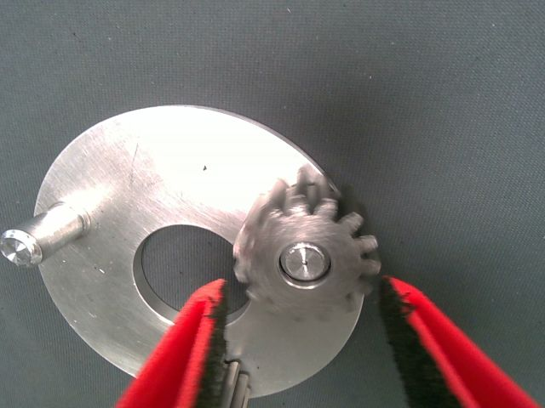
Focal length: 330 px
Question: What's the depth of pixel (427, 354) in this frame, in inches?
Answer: 2.7 in

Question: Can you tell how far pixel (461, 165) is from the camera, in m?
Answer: 0.111 m

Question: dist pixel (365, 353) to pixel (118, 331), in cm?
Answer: 10.9 cm

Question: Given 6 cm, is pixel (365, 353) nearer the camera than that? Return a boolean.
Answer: false

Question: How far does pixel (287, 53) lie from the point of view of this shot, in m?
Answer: 0.104 m

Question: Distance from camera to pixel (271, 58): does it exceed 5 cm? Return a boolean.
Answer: true

